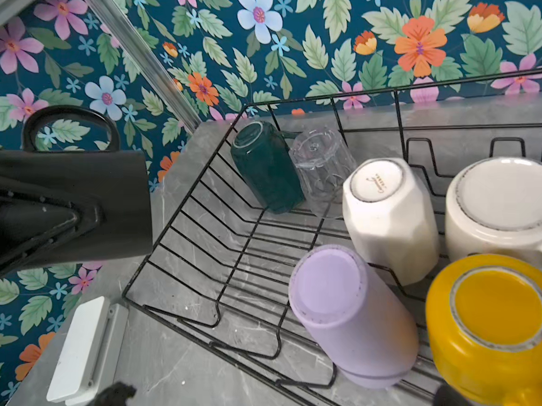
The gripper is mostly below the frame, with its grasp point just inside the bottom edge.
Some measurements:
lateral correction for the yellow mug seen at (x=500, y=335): Right.
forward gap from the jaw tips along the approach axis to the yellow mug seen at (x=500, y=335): 2.8 in.
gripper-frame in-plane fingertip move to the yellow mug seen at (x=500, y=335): 5.3 in to the right, 2.0 in down.
